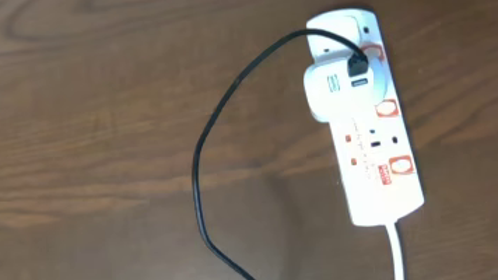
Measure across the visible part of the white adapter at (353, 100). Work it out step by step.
True size ≈ 20.5 cm
Endpoints: (329, 13), (388, 223)
Apparent size = √((388 - 329)² + (223 - 13)²) = 218 px
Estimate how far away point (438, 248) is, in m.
0.414
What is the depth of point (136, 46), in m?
0.512
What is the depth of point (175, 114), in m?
0.491
